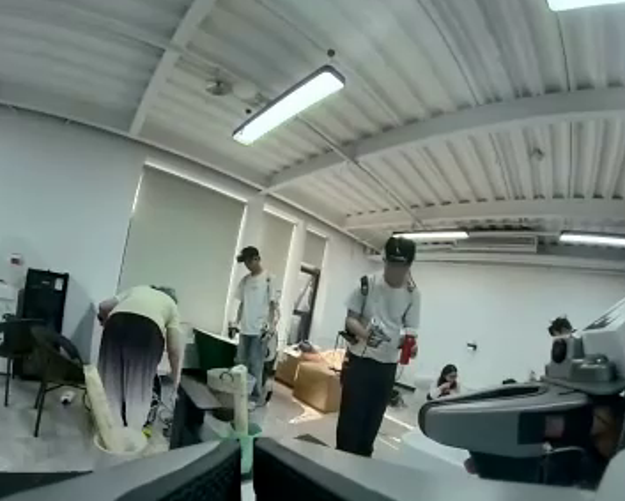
What's the distance to the point at (107, 296) from the camera position? In meters, please. Answer in JSON.
=> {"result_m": 2.24}
Estimate depth: the point at (32, 411). In meters, please. Answer in JSON.
=> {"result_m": 0.95}
does the camera sit more than 5 meters from the point at (107, 195)
Answer in JSON.
=> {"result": false}
Where along the depth axis is the point at (471, 154), counting from the camera? In meters, please. Answer in JSON.
=> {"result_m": 2.64}
